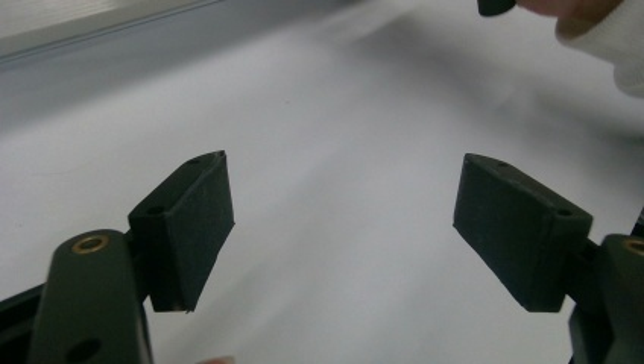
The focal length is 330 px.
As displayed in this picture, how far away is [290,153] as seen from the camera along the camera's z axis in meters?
0.188

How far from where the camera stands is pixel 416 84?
245 millimetres

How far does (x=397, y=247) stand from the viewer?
17.4 cm

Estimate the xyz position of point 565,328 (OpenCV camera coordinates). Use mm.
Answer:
(128, 77, 172)

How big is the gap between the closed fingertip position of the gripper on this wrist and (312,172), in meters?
0.078

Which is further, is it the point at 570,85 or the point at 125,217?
the point at 570,85

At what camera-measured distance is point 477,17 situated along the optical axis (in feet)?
1.029

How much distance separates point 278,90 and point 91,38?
0.375 feet

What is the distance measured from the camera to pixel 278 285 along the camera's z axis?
150 millimetres

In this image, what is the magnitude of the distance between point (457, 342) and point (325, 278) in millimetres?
70

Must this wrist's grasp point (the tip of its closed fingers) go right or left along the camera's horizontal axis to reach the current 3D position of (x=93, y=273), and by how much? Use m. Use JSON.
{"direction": "left", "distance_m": 0.047}

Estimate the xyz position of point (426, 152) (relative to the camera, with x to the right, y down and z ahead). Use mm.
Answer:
(67, -19, 212)

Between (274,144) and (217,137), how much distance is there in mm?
31

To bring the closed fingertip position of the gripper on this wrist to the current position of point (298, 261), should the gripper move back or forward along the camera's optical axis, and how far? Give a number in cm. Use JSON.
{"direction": "forward", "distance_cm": 5.0}

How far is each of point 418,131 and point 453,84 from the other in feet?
0.215

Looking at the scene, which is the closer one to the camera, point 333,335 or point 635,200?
point 333,335

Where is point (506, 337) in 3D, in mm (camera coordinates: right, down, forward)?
(92, 77, 163)

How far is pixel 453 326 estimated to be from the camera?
159 mm

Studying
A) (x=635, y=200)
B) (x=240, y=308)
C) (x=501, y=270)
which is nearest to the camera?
(x=501, y=270)

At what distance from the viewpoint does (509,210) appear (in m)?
0.086

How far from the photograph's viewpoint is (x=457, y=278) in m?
0.173

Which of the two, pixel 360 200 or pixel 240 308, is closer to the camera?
pixel 240 308

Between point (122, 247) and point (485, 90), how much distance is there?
0.892 feet

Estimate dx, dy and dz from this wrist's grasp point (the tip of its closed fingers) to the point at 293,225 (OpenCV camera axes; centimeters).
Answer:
(-1.9, 2.6, 5.9)

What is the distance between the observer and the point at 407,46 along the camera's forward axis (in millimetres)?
265

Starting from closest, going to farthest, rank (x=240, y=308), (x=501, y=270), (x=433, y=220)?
1. (x=501, y=270)
2. (x=240, y=308)
3. (x=433, y=220)
